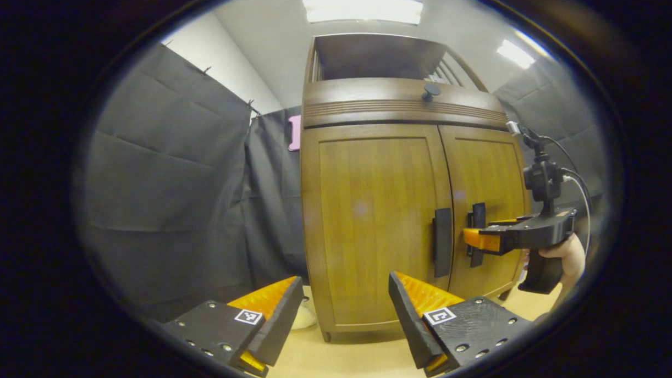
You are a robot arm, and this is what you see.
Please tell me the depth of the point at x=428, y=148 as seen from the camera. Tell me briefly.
Around 9.6 inches.

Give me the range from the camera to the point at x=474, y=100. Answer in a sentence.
The camera is 9.2 inches from the point at x=474, y=100.

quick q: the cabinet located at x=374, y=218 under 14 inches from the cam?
yes

